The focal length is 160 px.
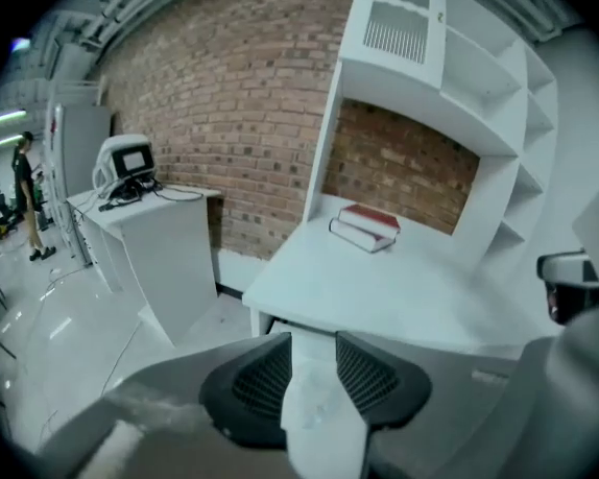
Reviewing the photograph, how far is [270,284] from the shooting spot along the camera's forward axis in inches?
8.98

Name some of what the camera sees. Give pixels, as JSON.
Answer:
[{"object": "drawer floor", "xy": [312, 408]}]

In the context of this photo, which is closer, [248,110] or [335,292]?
[335,292]

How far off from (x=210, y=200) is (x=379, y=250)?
0.943m

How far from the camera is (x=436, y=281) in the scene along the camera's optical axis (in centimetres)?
31.3

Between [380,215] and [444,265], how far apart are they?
0.931 ft

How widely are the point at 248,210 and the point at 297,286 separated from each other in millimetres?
720

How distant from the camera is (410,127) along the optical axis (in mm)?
530

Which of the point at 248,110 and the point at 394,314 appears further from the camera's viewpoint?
the point at 248,110

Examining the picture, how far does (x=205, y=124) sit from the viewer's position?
0.725 meters

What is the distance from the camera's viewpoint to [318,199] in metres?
0.674

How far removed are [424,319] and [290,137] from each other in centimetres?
81.7

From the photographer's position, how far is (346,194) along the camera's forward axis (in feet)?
2.346

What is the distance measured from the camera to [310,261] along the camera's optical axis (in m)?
0.307

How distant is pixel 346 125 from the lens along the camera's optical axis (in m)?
0.602

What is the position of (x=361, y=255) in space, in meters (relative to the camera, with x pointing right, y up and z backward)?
(0.153, -0.038, -0.370)

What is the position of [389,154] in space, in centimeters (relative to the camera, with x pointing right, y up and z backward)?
(39.6, 38.7, -60.3)

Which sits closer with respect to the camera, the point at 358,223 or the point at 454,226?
the point at 358,223
